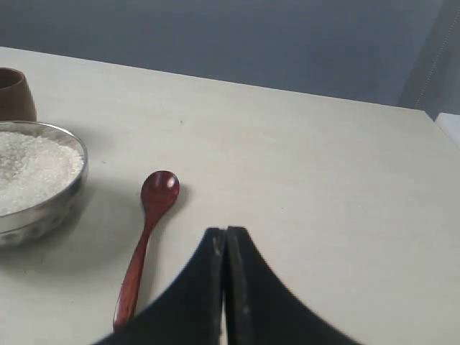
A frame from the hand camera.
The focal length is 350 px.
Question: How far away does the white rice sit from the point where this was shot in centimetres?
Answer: In camera coordinates, the white rice has a depth of 32.6 centimeters.

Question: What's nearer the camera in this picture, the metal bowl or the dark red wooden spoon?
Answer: Checking the metal bowl against the dark red wooden spoon, the one with less depth is the metal bowl.

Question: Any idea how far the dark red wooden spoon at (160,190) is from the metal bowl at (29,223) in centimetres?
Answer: The estimated distance from the metal bowl at (29,223) to the dark red wooden spoon at (160,190) is 13.0 centimeters.

